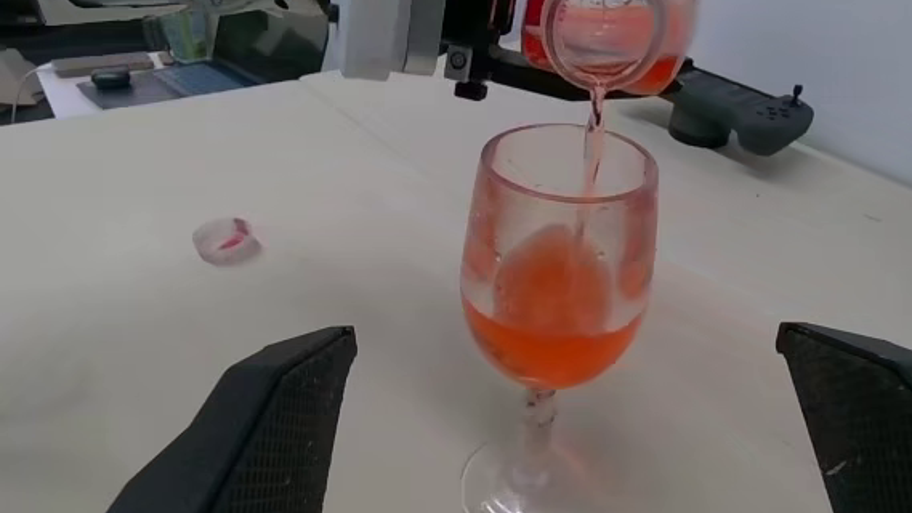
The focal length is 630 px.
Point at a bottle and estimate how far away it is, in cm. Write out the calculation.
Location: (611, 15)
Endpoints: (527, 6), (691, 38)
Apparent size = √((691 − 527)² + (38 − 6)²) = 167 px
True size ≈ 5.4 cm
Depth = focal length × true size / apparent size = 630 × 5.4 / 167 = 20.4 cm
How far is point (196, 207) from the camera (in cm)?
49.0
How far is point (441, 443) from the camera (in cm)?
32.1
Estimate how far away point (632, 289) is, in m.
0.221
